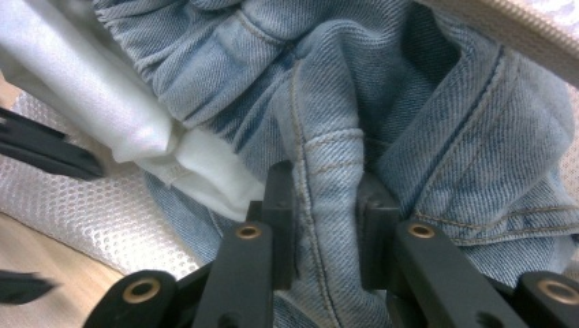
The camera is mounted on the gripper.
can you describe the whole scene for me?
a black gripper with brass-coloured screws is closing around a seam on some crumpled blue denim. there's white fabric beside it and pale mesh material around and underneath. a bit of light wood-like surface shows at the lower left, along with some blurry dark parts at the edge.
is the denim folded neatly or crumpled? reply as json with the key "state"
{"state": "crumpled"}
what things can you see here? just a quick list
blue denim, white fabric, black gripper, pale mesh material
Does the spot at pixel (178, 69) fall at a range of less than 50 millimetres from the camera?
No.
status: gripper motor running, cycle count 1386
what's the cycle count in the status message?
1386 cycles
